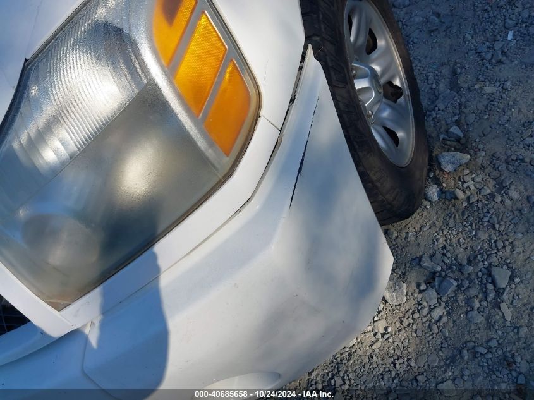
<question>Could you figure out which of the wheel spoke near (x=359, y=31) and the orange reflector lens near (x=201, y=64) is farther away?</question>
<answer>the wheel spoke</answer>
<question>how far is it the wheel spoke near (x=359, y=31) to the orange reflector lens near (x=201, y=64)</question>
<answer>roughly 0.55 m</answer>
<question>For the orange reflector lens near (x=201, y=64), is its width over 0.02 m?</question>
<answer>yes</answer>
